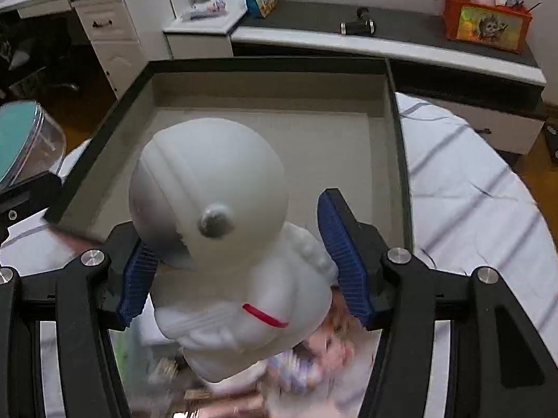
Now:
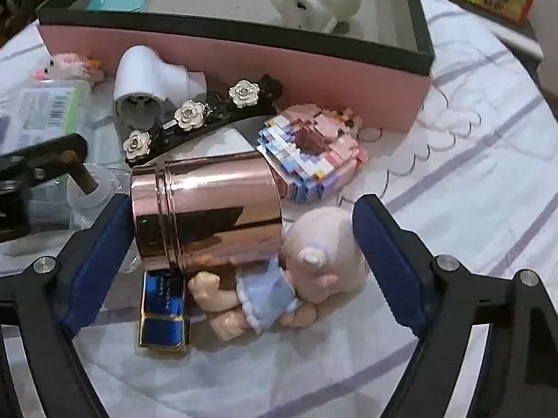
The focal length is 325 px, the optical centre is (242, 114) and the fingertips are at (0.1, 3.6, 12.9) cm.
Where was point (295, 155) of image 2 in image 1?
[291, 369]
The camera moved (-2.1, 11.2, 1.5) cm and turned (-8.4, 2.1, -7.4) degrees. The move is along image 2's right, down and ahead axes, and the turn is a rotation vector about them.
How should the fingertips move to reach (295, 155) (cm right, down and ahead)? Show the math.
Same point in image 1: (291, 369)
Lens distortion: too large to triangulate
Estimated depth ~ 15.8 cm
Right of the camera = (x - centre x) * depth / focal length = (295 - 242) * 15.8 / 325 = 2.6 cm
Down from the camera = (y - centre y) * depth / focal length = (155 - 114) * 15.8 / 325 = 2.0 cm
Offset = (right, down, depth) - fingertips = (2.6, 2.0, 15.8) - (0.1, 3.6, 12.9) = (2.5, -1.6, 2.9) cm
Between the fingers? no
